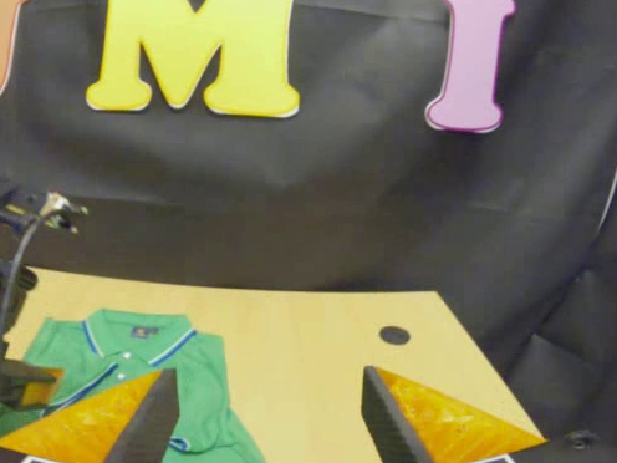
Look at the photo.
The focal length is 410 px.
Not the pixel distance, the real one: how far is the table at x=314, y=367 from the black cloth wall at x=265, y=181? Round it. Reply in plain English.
In the real scene, the table at x=314, y=367 and the black cloth wall at x=265, y=181 are separated by 14 in, point to point.

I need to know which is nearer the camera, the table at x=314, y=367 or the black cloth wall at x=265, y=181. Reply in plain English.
In this photo, of the table at x=314, y=367 and the black cloth wall at x=265, y=181, the one closer to the camera is the table.

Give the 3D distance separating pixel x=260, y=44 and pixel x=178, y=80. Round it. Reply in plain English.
Straight-line distance, pixel x=260, y=44 to pixel x=178, y=80: 6 in.

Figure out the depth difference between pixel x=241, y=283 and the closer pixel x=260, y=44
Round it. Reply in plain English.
The difference in camera distance, pixel x=241, y=283 minus pixel x=260, y=44, is 7 in.

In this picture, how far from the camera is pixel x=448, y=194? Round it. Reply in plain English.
The photo places pixel x=448, y=194 at a depth of 28 in.

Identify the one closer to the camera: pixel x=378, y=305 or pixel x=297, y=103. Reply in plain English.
Between pixel x=378, y=305 and pixel x=297, y=103, the one more in the foreground is pixel x=297, y=103.

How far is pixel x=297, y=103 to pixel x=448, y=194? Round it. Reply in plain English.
Straight-line distance, pixel x=297, y=103 to pixel x=448, y=194: 13 in.

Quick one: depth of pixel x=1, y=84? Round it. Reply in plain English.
The estimated depth of pixel x=1, y=84 from the camera is 20 in.

